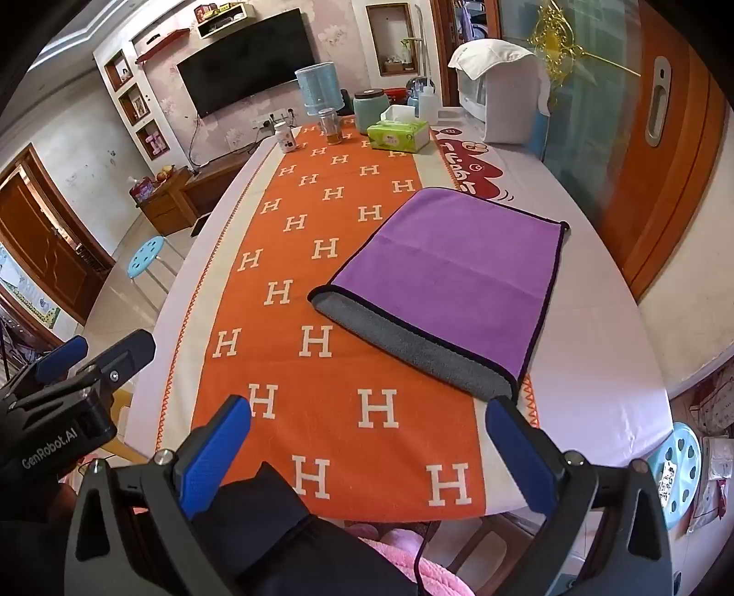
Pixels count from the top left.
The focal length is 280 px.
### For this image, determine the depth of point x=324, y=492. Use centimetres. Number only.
25.8

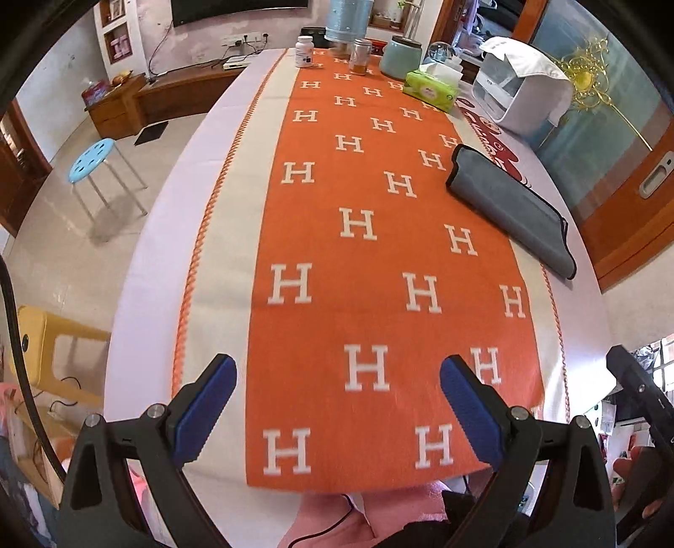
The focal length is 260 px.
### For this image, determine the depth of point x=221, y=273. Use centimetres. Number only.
27.0

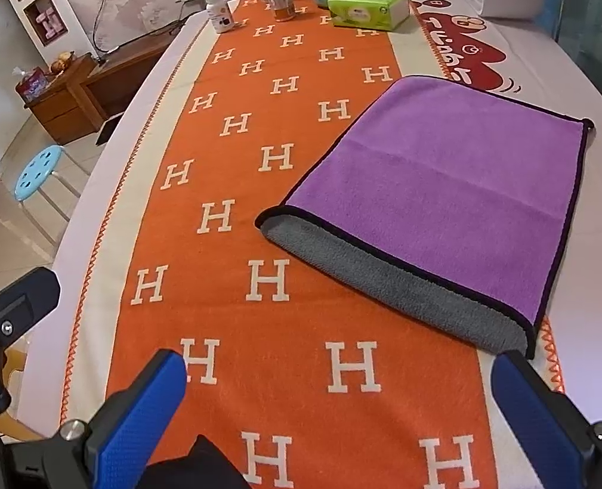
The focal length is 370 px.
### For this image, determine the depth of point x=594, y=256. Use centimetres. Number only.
28.4

